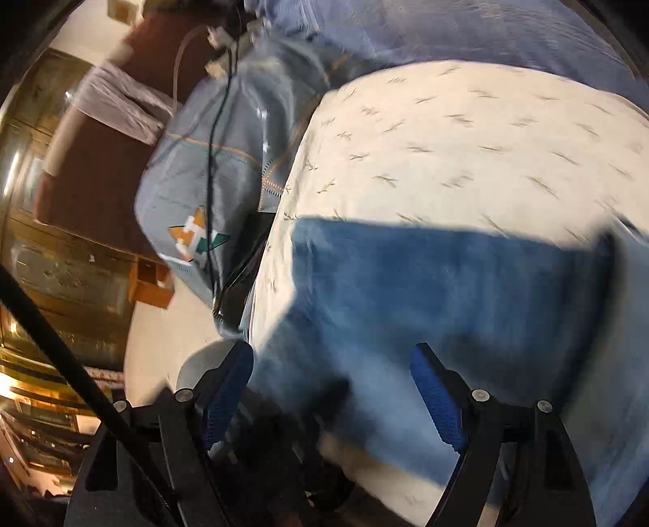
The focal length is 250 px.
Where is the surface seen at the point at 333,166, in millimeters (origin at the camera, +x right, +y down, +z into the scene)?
(9, -134, 286)

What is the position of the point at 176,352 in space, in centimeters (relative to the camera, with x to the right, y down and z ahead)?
(-101.8, 52.1, 141.8)

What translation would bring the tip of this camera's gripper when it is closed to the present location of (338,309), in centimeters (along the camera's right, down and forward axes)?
(0.8, -1.1, 5.7)

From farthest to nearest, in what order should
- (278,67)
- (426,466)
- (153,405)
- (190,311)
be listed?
(190,311) > (278,67) > (426,466) > (153,405)

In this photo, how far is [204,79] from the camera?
13.72 inches

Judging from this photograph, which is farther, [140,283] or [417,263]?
[140,283]

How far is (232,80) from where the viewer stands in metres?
0.318

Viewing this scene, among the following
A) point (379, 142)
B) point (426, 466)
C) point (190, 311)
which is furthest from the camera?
point (190, 311)

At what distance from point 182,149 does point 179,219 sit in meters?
0.134

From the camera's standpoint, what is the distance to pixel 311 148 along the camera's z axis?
33.0cm

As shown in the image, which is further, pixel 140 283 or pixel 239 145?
pixel 140 283

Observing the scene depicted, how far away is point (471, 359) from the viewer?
0.427 ft

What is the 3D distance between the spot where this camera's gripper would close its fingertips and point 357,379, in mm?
61

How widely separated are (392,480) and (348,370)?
0.341 ft

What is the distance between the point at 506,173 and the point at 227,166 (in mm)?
376

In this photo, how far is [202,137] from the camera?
1.138ft

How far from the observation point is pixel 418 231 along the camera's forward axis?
0.164 metres

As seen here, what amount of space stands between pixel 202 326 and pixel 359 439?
4.402 feet

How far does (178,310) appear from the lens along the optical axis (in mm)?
1502

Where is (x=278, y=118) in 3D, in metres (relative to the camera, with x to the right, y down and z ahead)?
(-0.075, -0.248, 0.333)

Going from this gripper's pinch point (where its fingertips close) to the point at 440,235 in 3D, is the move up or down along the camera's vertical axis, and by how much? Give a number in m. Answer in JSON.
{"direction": "up", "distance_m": 0.063}

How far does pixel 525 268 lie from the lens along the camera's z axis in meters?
0.118

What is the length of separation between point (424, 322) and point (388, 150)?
0.182 meters

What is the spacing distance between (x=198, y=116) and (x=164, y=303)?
1.790 m

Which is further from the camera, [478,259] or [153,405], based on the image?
[478,259]

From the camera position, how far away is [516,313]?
118mm

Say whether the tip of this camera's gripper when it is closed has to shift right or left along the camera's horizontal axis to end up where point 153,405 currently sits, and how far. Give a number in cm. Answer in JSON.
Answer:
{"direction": "left", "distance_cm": 6.4}
